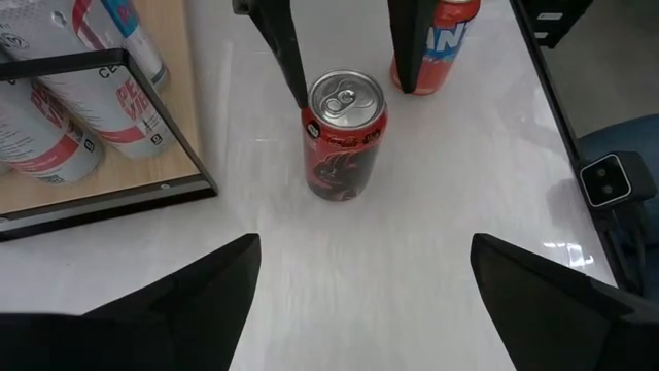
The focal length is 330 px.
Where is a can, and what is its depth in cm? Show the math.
Position in the image: (344, 116)
Endpoints: (303, 135), (382, 135)
Apparent span = 382 − 303 = 79 px
Physical span ≈ 5.8 cm
Depth = focal length × physical span ÷ apparent span = 330 × 5.8 ÷ 79 = 24.2 cm
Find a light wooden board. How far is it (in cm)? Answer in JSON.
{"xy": [122, 173], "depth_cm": 28.2}
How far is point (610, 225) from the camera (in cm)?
32.9
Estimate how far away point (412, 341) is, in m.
0.28
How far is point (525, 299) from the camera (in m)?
0.08
